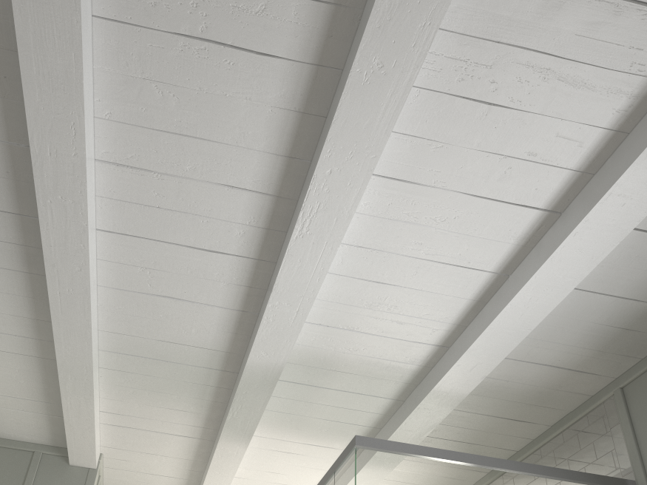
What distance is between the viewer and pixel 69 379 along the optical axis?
3.11 metres

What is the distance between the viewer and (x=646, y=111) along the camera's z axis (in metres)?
1.88

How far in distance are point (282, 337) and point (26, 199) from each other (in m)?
1.14

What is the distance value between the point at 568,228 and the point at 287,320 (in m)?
1.09

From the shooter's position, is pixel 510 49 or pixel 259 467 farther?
pixel 259 467

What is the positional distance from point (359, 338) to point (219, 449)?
1347mm

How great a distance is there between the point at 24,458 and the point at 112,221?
246 centimetres

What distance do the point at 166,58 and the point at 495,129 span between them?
964mm

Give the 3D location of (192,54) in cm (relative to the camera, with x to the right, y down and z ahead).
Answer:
(-36, -51, 176)

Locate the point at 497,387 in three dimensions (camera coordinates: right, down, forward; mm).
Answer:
(820, 689, 3172)

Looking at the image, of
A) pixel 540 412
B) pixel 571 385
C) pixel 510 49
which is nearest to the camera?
pixel 510 49

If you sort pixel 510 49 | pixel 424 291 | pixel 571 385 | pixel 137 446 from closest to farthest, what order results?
pixel 510 49 → pixel 424 291 → pixel 571 385 → pixel 137 446

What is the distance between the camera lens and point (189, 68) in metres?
1.80

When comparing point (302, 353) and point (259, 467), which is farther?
point (259, 467)

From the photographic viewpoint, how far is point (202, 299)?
2.69 m

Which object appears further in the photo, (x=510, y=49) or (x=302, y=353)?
(x=302, y=353)

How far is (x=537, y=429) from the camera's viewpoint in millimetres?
3504

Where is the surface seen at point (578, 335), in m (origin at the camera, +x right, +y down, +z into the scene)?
(1.05, 0.38, 2.78)

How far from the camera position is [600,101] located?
1.86m

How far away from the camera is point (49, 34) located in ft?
5.29

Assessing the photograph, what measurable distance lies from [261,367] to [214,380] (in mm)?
446

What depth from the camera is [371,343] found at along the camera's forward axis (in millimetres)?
2906

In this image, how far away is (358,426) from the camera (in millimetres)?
3597
